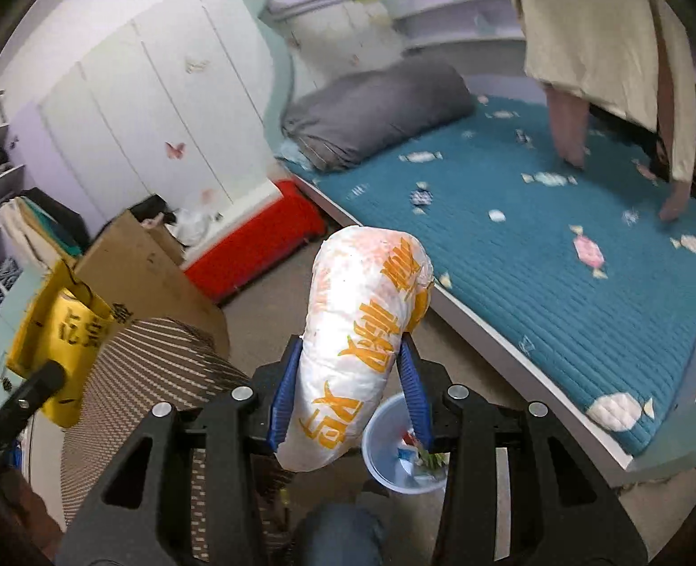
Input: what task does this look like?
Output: Probably putting trash in the bin
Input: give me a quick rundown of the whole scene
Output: A gripper is holding up a white wrapped bundle in what looks like a bedroom, with a small white bin on the floor below. A bed with a blue patterned cover and a dark grey pillow is on the right, and someone's bare feet are visible near the top right. On the left there's a cardboard box, a brown patterned surface and some yellow packaging.
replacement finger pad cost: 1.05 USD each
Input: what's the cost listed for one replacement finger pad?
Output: 1.05 USD
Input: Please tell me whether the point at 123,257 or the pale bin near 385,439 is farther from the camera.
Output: point at 123,257
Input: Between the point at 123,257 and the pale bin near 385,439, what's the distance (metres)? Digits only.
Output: 1.08
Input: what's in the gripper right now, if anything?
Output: It's holding a whitish plastic-wrapped bundle with orange-yellow Chinese characters printed on it.
